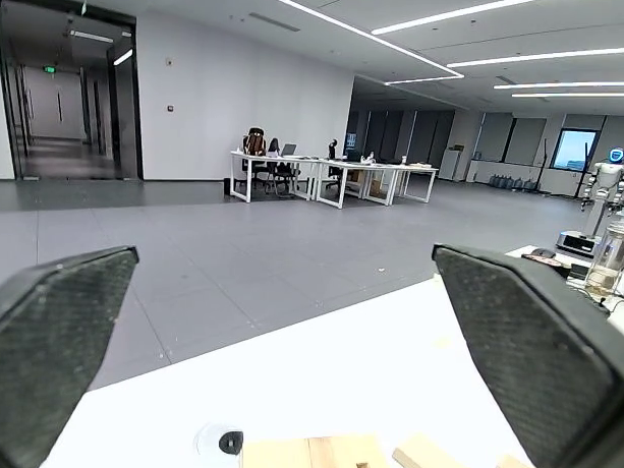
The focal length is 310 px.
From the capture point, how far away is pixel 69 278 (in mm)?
66

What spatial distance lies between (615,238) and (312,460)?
926 millimetres

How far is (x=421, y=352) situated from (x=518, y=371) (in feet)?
1.700

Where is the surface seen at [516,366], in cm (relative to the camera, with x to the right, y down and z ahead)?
(4.3, 2.8, 6.4)

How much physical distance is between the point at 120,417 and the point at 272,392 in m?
0.171

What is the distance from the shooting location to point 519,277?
0.210 ft

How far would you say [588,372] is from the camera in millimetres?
49

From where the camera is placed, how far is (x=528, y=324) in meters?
0.060

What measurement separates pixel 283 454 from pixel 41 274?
336mm

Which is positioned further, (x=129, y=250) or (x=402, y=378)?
(x=402, y=378)

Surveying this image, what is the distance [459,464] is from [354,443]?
0.111 m

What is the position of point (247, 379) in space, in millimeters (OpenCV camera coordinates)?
(-87, 197, 406)

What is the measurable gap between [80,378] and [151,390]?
36.5cm

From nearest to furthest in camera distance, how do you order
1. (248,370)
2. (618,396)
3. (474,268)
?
1. (618,396)
2. (474,268)
3. (248,370)

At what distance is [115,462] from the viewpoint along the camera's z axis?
0.279 metres

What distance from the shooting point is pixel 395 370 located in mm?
472

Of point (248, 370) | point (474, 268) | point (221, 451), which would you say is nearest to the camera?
point (474, 268)

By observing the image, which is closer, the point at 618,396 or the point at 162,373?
the point at 618,396

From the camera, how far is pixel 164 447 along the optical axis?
301mm

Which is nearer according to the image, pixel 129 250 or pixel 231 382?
pixel 129 250

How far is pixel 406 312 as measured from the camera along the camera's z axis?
65.7cm

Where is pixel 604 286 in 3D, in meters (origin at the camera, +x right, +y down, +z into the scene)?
(0.752, 0.136, 0.799)

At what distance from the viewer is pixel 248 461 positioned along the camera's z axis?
0.302m
